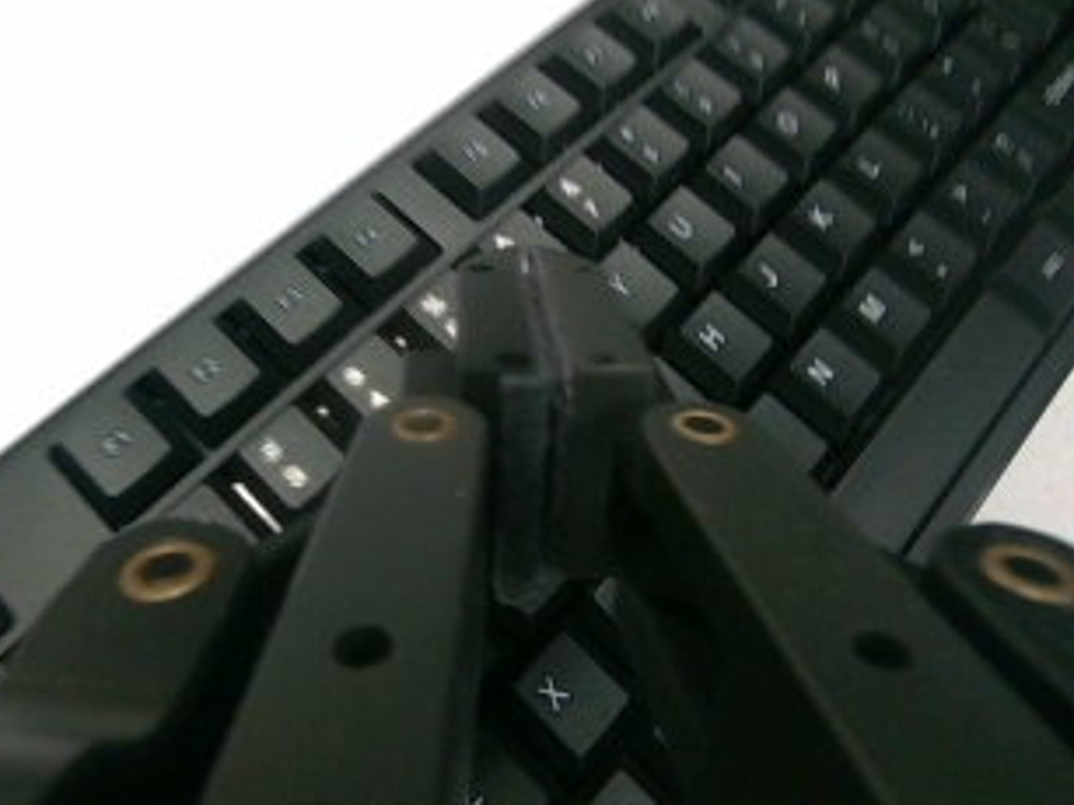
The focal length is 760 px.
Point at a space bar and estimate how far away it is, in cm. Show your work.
Pixel: (904, 470)
Edges: (905, 395), (972, 446)
Size in the image = √((972 - 905)² + (446 - 395)²) = 84 px
Actual size ≈ 1.5 cm
Distance = focal length · actual size / size in the image = 760 · 1.5 / 84 = 13.6 cm
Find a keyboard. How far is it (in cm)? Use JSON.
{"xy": [862, 162], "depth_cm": 15.7}
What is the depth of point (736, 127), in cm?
16.2
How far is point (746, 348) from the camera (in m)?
0.14
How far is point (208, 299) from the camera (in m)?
0.14
